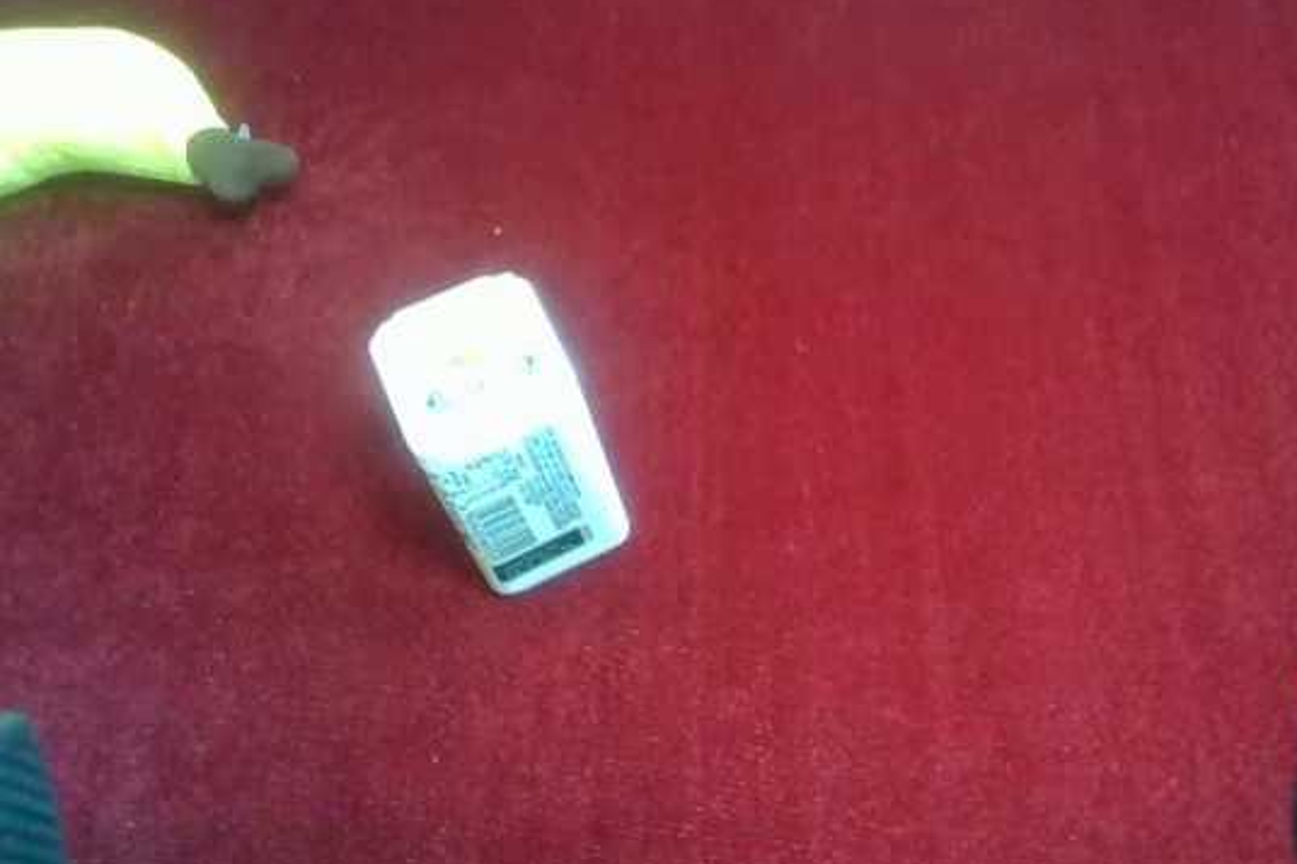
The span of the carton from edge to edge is 4.1 centimetres.
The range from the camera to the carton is 34.3 centimetres.
